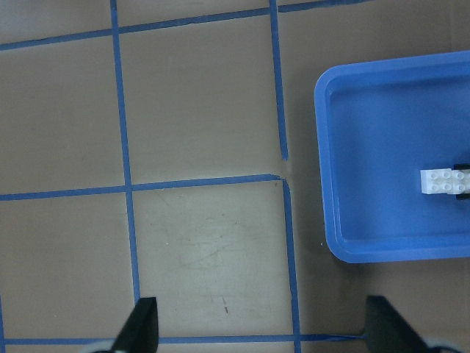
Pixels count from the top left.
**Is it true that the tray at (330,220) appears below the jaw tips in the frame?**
No.

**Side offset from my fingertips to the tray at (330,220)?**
About 4.4 inches to the right.

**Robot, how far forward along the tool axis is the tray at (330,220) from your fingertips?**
Estimated 11.7 inches.

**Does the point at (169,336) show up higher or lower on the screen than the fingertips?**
The point at (169,336) is lower in the image.

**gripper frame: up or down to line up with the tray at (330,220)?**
You'd move down.

